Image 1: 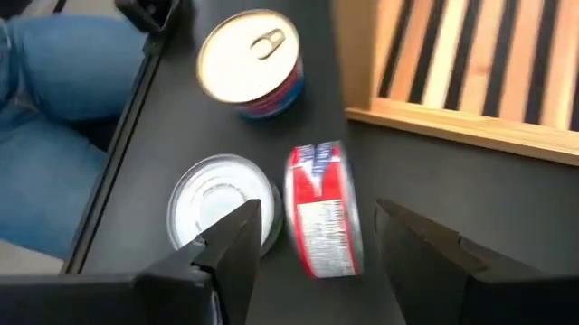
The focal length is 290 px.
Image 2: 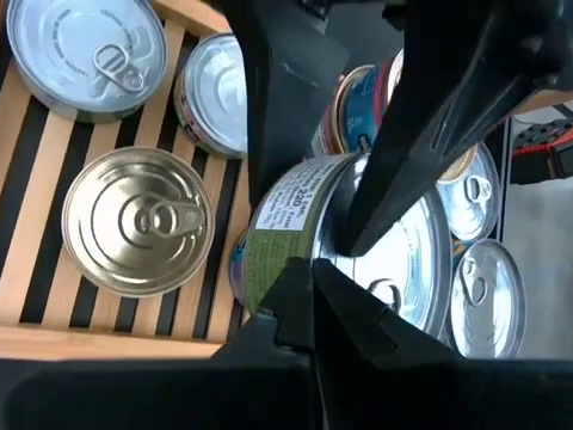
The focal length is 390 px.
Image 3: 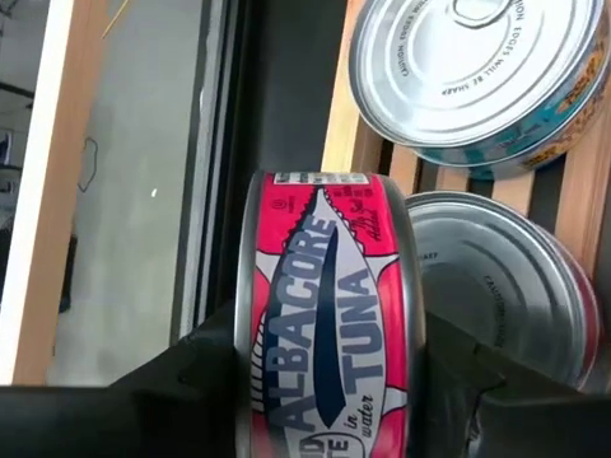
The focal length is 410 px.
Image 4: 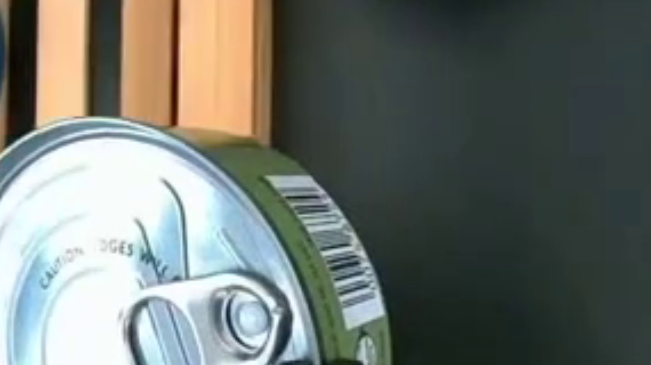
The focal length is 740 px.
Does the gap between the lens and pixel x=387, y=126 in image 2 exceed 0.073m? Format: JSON {"result": true}
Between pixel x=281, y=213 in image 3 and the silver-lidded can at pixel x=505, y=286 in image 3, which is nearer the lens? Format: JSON {"result": "pixel x=281, y=213 in image 3"}
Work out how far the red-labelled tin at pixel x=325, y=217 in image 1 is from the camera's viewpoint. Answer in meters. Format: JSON {"result_m": 0.151}
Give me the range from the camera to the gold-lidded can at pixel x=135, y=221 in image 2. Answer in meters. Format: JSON {"result_m": 0.227}
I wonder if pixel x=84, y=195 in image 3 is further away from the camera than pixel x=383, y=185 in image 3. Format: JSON {"result": true}
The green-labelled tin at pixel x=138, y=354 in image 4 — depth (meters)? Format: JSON {"result_m": 0.122}
